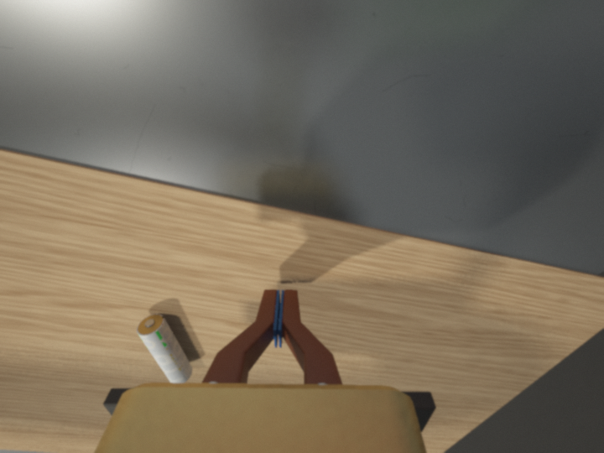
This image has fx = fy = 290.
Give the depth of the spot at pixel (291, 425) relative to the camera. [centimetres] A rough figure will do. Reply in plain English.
Along the camera's viewing axis, the spot at pixel (291, 425) is 8 cm out.
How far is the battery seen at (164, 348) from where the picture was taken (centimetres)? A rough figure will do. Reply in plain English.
From the lens, the battery seen at (164, 348) is about 16 cm away.
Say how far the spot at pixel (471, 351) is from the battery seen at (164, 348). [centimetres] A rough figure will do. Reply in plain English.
The direct distance between the spot at pixel (471, 351) and the battery seen at (164, 348) works out to 19 cm.
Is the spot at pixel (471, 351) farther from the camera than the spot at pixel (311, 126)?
yep
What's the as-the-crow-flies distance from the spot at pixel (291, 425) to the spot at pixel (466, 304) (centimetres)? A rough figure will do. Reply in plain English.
The segment joining the spot at pixel (291, 425) and the spot at pixel (466, 304) has a length of 14 cm.
